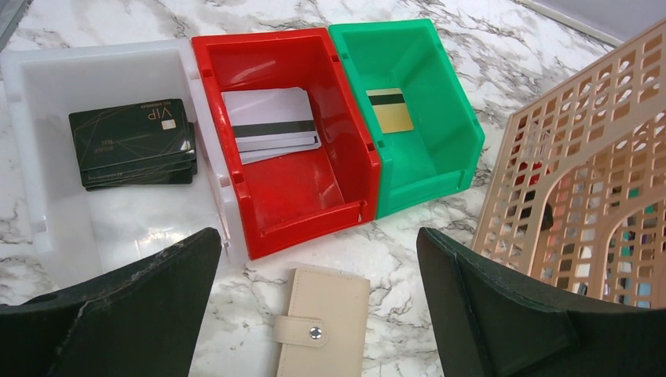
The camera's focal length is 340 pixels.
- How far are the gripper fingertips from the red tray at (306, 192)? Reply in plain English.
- Measured from the fingertips, the red tray is 19.5 centimeters away.
